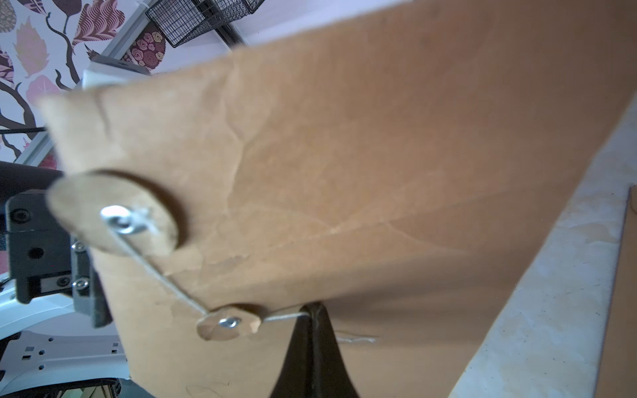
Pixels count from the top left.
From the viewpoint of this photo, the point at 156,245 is 0.063 metres away.
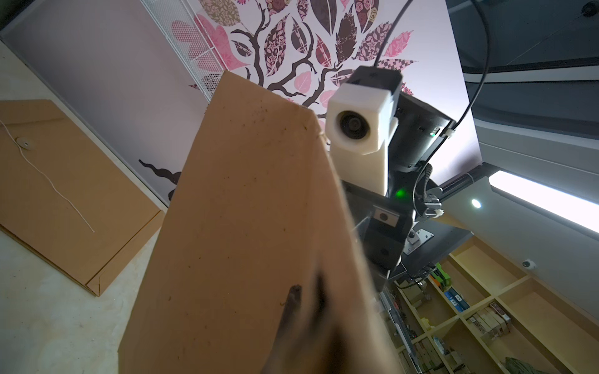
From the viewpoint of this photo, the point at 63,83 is 0.505 metres away.
